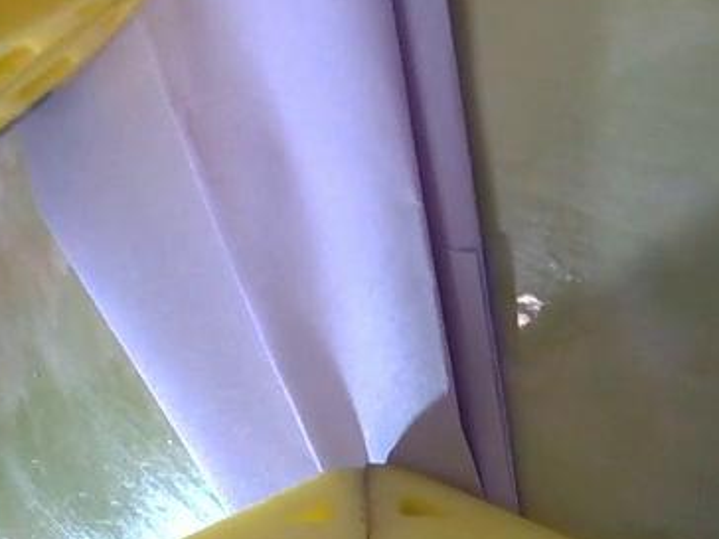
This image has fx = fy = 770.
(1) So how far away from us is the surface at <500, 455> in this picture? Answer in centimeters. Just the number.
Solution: 8.2
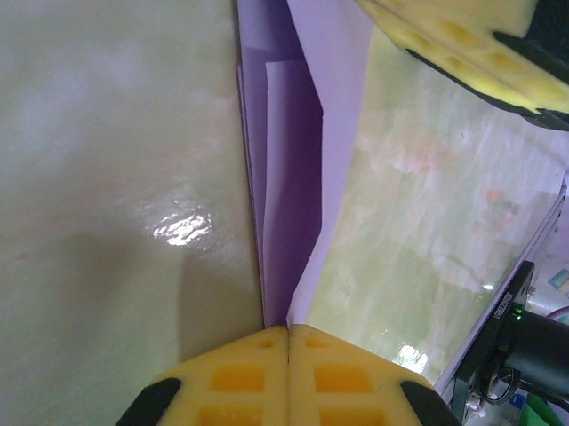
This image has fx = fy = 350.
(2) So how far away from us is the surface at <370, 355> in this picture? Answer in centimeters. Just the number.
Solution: 7.3
